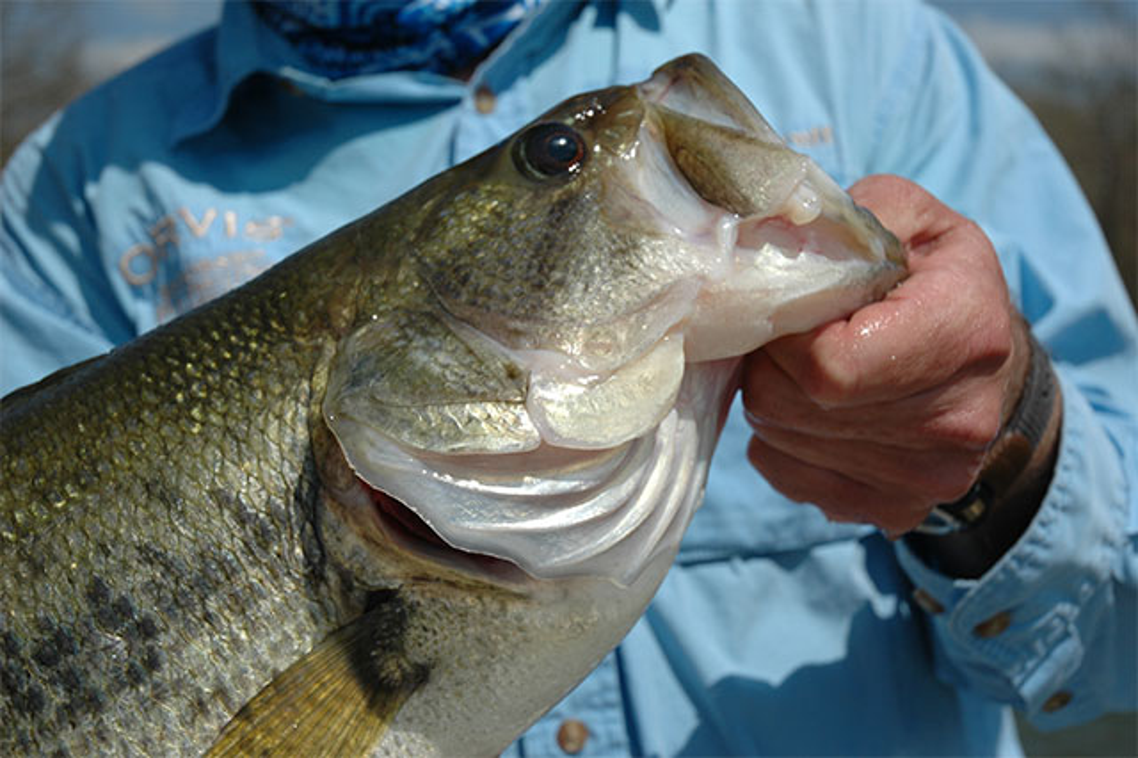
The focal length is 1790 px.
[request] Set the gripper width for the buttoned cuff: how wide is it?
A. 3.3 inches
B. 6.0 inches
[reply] A
